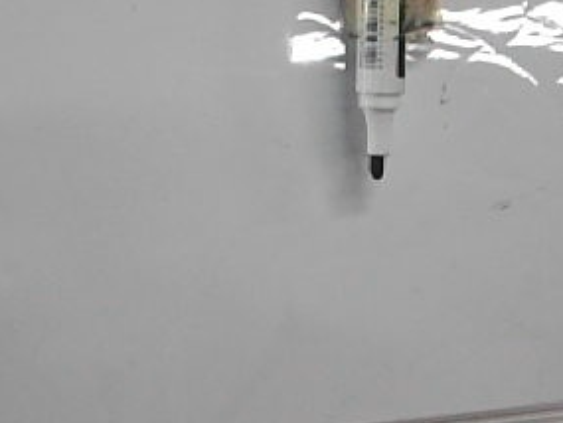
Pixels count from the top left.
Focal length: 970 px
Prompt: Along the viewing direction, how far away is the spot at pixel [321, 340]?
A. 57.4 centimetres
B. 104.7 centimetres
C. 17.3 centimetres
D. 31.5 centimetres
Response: D

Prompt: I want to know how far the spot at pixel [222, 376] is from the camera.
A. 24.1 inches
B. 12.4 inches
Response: B

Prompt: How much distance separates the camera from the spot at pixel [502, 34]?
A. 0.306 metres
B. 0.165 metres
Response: A

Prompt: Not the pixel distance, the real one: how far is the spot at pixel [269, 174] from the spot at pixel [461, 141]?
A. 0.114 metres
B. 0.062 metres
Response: B

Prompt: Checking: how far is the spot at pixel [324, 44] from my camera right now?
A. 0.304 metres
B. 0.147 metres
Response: A

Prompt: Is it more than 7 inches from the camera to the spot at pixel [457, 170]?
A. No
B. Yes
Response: B

